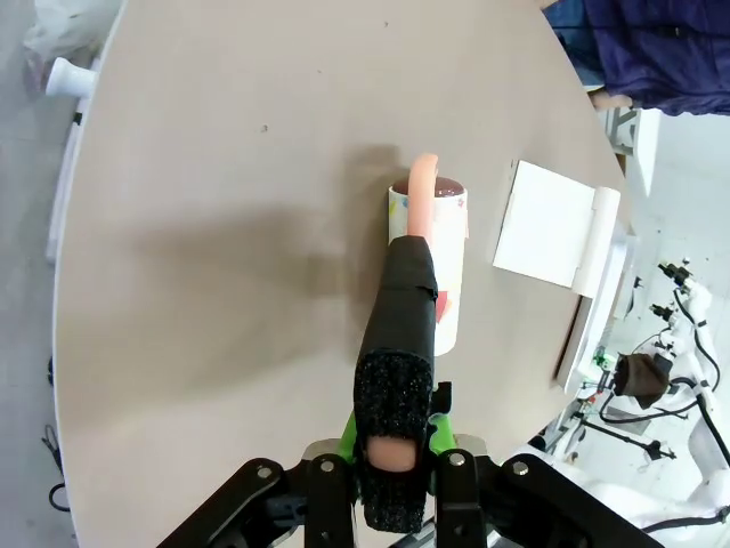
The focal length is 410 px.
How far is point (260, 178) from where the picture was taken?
7.02 inches

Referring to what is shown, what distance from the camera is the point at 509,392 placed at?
53.5 cm

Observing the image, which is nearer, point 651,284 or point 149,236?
point 149,236

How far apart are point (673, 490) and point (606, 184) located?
3.77 metres

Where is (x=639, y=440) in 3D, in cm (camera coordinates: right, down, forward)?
(180.6, 105.3, 216.8)

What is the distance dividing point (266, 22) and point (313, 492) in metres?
0.18

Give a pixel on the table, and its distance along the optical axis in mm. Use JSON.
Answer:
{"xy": [218, 171], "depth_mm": 162}

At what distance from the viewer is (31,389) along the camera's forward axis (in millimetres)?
703

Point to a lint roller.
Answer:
[440, 265]

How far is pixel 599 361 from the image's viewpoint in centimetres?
223.0

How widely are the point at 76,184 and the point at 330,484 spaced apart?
0.13 m

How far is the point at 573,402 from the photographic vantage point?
81.37 inches

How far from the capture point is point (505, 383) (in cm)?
50.8

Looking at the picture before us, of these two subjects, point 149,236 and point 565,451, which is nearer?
point 149,236

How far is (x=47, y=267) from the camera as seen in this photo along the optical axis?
2.276ft

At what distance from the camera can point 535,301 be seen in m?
0.50

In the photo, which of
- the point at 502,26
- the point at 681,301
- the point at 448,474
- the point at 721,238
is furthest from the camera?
the point at 721,238

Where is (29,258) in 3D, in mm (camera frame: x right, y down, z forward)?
(-698, -45, 658)

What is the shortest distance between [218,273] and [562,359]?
73.1 centimetres
